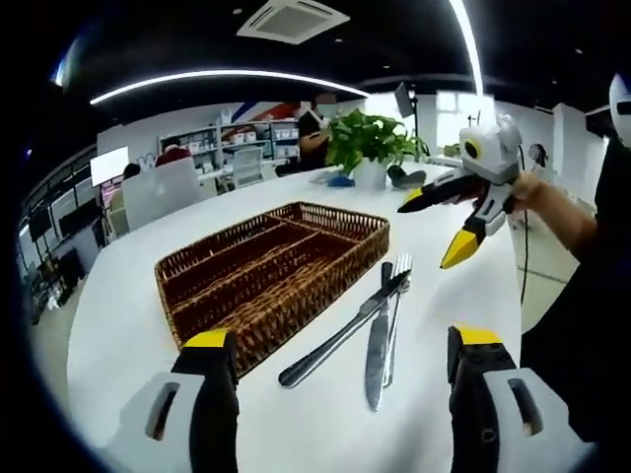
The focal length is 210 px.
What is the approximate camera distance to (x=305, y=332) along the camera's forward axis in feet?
0.70

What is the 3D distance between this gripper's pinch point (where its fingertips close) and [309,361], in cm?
8.4

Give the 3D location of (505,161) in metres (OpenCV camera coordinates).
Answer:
(0.191, -0.092, 0.162)

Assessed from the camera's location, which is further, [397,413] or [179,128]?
[179,128]

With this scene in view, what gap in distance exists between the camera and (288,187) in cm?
90.0

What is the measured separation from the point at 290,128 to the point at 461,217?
5010mm

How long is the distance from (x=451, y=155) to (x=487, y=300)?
4093 millimetres

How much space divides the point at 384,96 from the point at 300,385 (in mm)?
5534

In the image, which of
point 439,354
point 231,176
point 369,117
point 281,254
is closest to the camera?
point 439,354

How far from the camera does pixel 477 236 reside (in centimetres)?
18.6

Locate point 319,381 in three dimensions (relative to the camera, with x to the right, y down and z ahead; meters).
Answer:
(-0.014, 0.124, 0.158)

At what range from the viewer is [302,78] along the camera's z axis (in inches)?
123.20

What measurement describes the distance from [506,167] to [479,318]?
18.3 cm

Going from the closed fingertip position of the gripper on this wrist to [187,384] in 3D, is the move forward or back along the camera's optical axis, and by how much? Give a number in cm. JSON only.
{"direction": "back", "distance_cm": 7.4}

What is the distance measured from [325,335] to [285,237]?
0.22 meters

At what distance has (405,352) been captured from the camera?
0.18 meters

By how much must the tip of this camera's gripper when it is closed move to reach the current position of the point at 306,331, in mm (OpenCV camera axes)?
(-29, 46, 89)

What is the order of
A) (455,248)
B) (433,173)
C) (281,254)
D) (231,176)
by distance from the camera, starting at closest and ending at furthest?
(455,248) → (281,254) → (433,173) → (231,176)

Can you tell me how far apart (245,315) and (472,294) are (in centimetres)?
30.1

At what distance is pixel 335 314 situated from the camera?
0.774 ft

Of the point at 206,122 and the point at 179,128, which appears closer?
the point at 179,128

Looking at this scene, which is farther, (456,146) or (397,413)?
(456,146)

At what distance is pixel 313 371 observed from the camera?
167mm

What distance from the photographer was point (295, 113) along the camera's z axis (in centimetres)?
432.2

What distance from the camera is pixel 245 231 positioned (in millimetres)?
395

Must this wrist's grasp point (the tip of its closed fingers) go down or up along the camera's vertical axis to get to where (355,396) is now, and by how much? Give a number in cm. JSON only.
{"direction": "down", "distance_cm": 8.0}

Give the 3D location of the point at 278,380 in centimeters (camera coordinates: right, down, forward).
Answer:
(-5.2, 12.6, 15.6)
